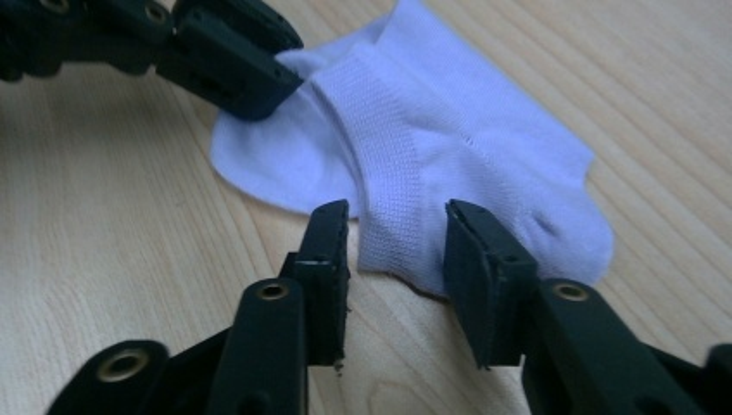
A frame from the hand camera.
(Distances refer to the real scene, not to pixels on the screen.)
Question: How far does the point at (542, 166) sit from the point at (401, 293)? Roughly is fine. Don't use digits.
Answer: six centimetres

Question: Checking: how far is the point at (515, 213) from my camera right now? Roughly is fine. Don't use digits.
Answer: ten centimetres

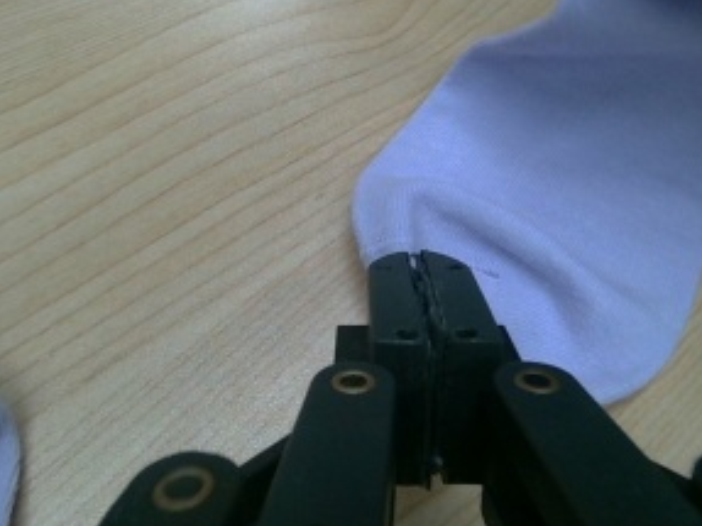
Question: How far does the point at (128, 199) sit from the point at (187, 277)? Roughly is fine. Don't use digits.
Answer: three centimetres

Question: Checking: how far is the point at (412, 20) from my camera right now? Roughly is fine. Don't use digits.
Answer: sixteen centimetres

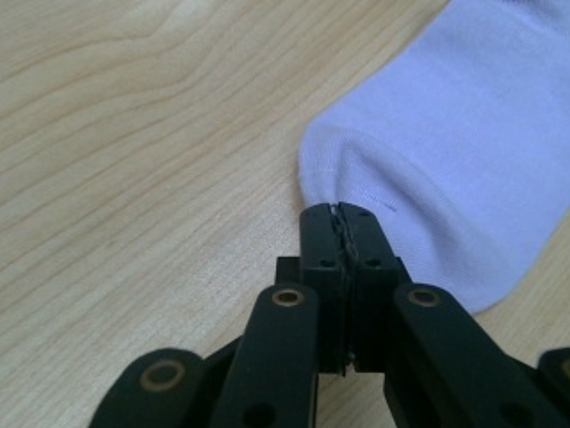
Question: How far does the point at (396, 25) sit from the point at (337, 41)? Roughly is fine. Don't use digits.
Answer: three centimetres

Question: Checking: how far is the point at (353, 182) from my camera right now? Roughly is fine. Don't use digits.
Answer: eleven centimetres

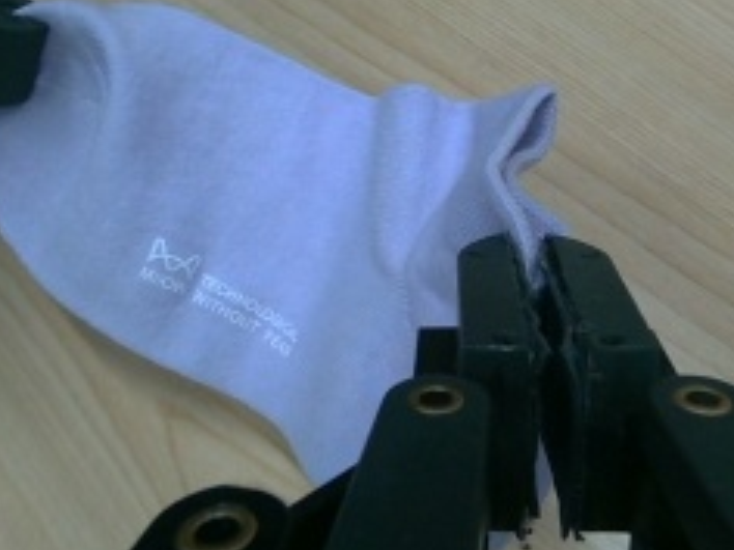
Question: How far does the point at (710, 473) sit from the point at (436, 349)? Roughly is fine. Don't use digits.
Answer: four centimetres

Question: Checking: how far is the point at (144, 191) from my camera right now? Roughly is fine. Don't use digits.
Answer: sixteen centimetres

